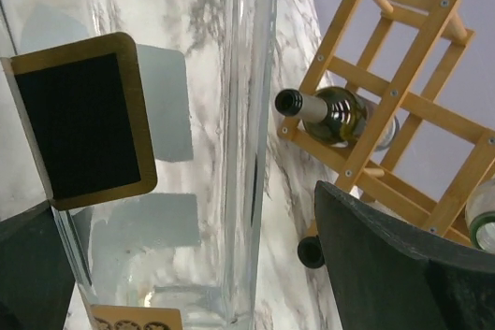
> If you guide a person sharing the camera's view toward the wine bottle at pixel [335, 115] by clock directions, with 12 straight ahead, is it closer to 3 o'clock or 9 o'clock?
3 o'clock
> After a quarter turn to the right, which edge would the wine rack at pixel [435, 19] be closer to, the top or bottom?
bottom
